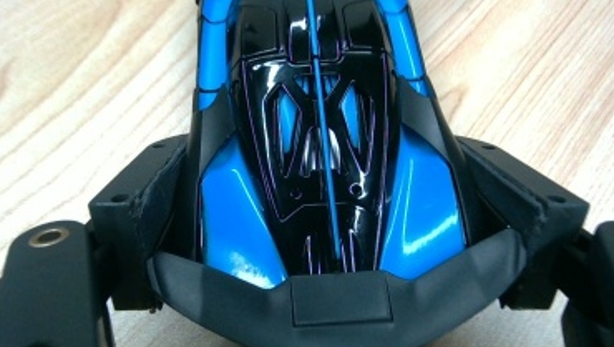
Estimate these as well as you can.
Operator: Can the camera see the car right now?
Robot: Yes
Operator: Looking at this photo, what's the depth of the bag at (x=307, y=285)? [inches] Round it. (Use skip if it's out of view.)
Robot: skip
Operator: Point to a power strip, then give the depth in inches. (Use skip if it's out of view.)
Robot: skip
